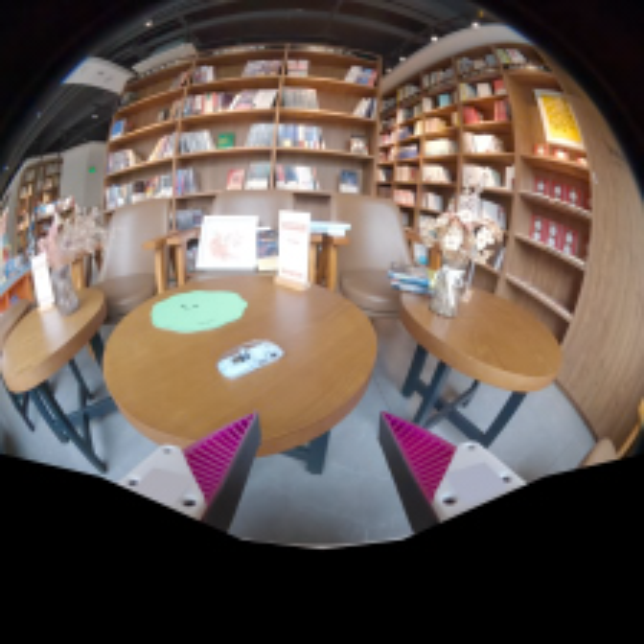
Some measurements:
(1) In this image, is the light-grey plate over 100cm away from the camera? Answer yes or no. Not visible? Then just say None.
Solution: None
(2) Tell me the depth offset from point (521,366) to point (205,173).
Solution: 146.0cm
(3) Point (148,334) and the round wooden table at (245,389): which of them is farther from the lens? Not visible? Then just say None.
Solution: point (148,334)
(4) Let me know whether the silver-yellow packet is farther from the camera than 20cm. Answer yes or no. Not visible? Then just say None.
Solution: None
